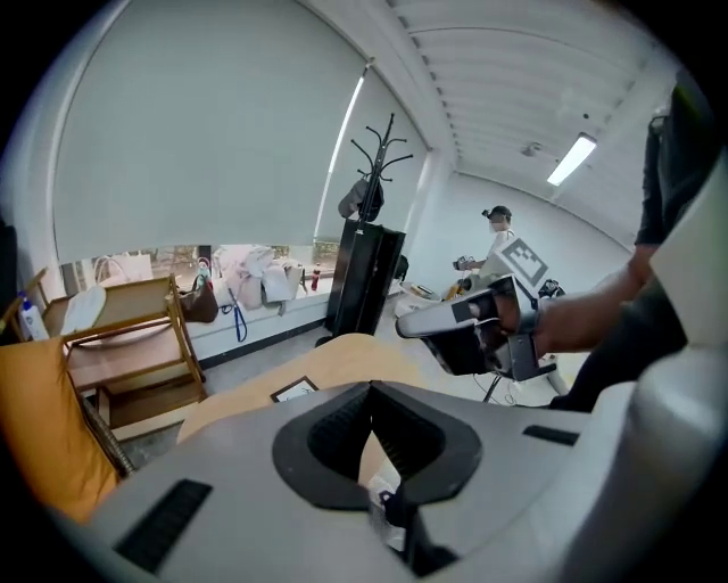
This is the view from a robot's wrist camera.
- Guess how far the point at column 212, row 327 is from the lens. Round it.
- Approximately 78 cm.
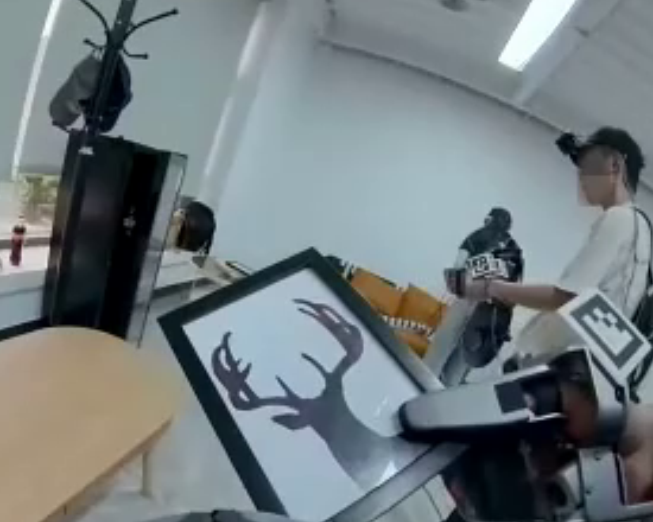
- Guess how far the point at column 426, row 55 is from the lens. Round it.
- Approximately 356 cm.
